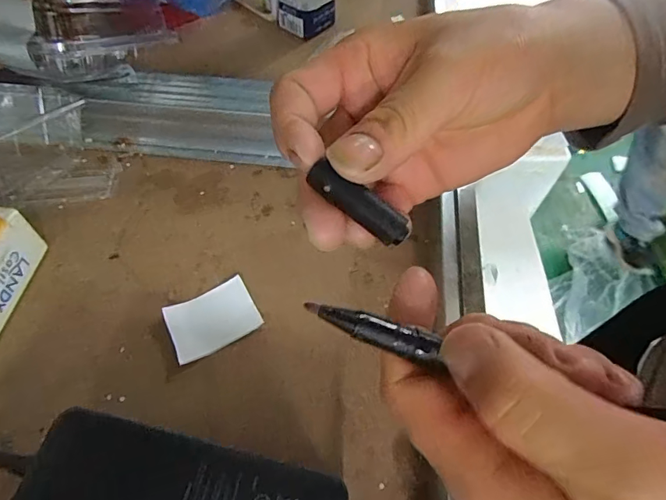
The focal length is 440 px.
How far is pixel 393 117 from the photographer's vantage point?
0.519 ft

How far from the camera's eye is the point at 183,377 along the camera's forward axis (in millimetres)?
246

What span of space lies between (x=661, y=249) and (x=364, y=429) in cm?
136.0

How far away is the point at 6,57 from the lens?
27.1 cm

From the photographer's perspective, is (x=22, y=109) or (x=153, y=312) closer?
(x=153, y=312)

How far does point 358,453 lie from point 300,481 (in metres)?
0.058

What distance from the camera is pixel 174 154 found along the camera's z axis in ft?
1.118

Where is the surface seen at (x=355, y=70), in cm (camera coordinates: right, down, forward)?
(0.9, -7.3, 17.9)

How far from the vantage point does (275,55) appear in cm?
41.1

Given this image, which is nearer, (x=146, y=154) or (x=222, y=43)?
(x=146, y=154)

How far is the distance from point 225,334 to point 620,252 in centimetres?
136.3

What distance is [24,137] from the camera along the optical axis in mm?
347

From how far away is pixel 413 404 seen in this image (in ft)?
0.446

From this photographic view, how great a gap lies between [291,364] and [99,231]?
168 millimetres

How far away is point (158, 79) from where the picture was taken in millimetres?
331

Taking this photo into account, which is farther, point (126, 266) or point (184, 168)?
point (184, 168)

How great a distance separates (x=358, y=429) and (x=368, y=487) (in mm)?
27

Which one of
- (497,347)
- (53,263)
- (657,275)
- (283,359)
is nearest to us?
(497,347)

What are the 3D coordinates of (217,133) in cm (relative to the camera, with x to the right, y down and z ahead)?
(-8.9, -8.9, 33.2)

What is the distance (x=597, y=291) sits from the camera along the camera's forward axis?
1.286 metres

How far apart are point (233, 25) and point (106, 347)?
336 millimetres

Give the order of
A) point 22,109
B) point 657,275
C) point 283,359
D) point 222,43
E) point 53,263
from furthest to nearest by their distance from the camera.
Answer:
point 657,275 → point 222,43 → point 22,109 → point 53,263 → point 283,359

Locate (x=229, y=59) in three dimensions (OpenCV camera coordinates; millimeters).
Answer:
(-97, -176, 401)
